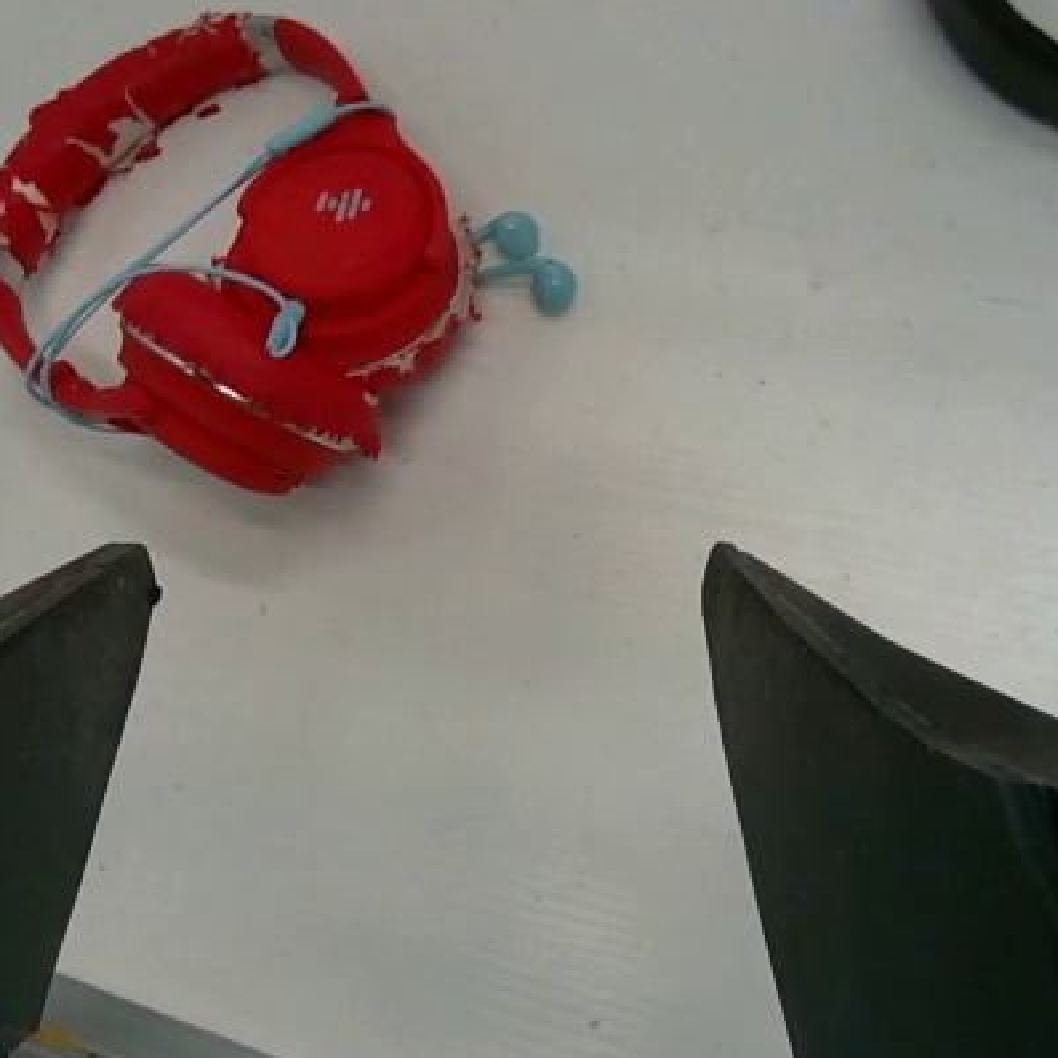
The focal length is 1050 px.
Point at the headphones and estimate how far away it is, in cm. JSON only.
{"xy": [262, 353], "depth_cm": 30.3}
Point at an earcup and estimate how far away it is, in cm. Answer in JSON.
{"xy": [262, 419], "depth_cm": 30.7}
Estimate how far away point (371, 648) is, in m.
0.35
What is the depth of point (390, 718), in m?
0.35
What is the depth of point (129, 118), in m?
0.41
